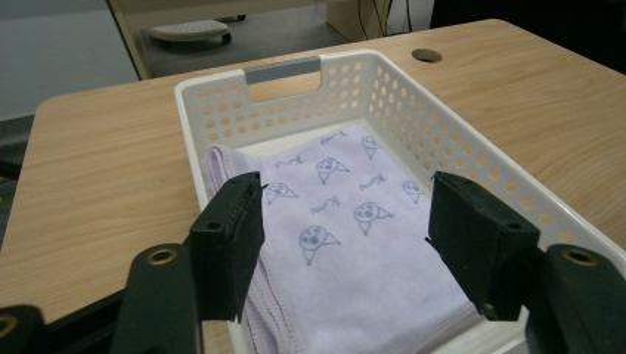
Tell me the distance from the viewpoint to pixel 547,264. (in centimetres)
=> Close to 6.4 centimetres.
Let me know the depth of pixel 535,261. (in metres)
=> Around 0.069 metres.
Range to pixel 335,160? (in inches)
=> Roughly 11.7 inches.
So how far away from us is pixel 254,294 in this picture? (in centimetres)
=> Pixel 254,294 sits about 19.6 centimetres away.
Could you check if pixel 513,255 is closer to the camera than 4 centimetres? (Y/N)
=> N
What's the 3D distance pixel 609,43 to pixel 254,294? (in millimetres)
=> roughly 1153 millimetres
